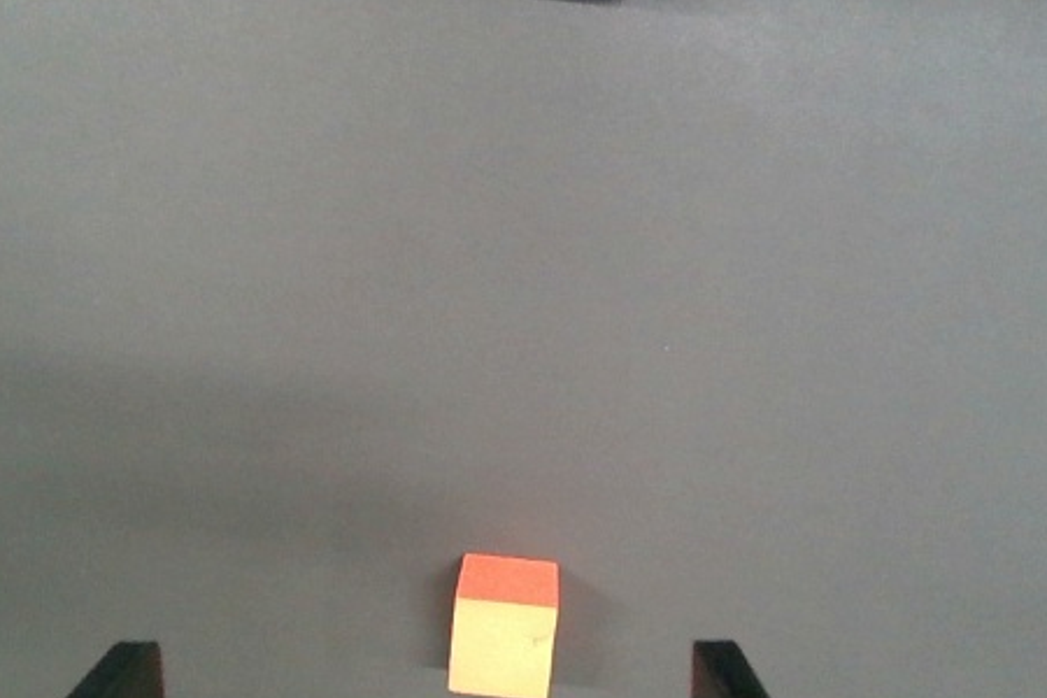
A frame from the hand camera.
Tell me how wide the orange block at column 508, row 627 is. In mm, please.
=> Approx. 60 millimetres
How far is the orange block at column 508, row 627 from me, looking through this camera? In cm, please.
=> Approx. 53.0 centimetres
